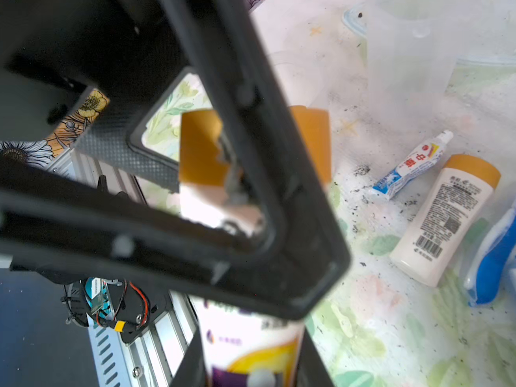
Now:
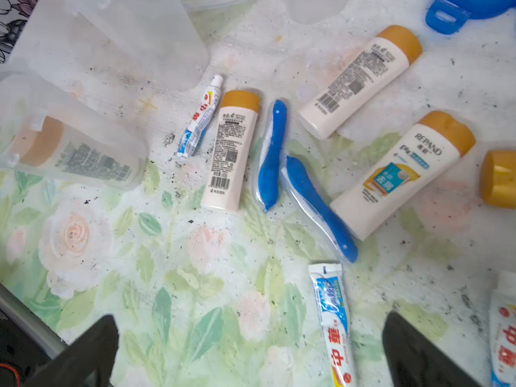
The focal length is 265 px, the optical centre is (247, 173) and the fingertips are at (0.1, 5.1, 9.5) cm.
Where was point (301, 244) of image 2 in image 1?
[510, 369]
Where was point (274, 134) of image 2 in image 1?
[514, 226]
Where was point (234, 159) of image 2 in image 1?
[455, 229]
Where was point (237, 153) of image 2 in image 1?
[459, 224]
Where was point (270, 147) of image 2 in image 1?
[503, 237]
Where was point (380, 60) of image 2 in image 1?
out of view
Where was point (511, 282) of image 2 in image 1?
out of view
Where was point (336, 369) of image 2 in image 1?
out of view
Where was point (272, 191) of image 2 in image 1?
[490, 288]
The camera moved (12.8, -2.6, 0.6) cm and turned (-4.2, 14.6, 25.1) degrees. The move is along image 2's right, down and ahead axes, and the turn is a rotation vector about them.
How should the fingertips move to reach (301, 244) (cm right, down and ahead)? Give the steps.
In image 1: (510, 369)
Lens distortion: small
With the camera's turn undone = (510, 369) rotated by (4.2, -14.6, -25.1) degrees = (435, 220)
Disparity in x = 435 - 301 = 134 px
Pixels from centre = 435 - 247 = 188 px
Depth = (focal length · move right - pixels from centre · move ahead) / disparity = (265 · 12.8 - 188 · 0.6) / 134 = (3392 - 112.8) / 134 = 3279.2 / 134 = 24.5 cm
Right of the camera ≈ 5.0 cm
Down from the camera ≈ 6.1 cm
Offset = (right, down, depth) - fingertips = (5.0, 6.1, 24.5) - (0.1, 5.1, 9.5) = (4.9, 1.0, 15.0) cm
Between the fingers? no
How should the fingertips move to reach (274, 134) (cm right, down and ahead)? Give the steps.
In image 1: (514, 226)
Lens distortion: small
With the camera's turn undone = (514, 226) rotated by (4.2, -14.6, -25.1) degrees = (400, 115)
Disparity in x = 400 - 274 = 126 px
Pixels from centre = 400 - 247 = 153 px
Depth = (focal length · move right - pixels from centre · move ahead) / disparity = (265 · 12.8 - 153 · 0.6) / 126 = (3392 - 91.8) / 126 = 3300.2 / 126 = 26.2 cm
Right of the camera ≈ 2.7 cm
Down from the camera ≈ -3.6 cm
Offset = (right, down, depth) - fingertips = (2.7, -3.6, 26.2) - (0.1, 5.1, 9.5) = (2.6, -8.7, 16.7) cm
Between the fingers? no
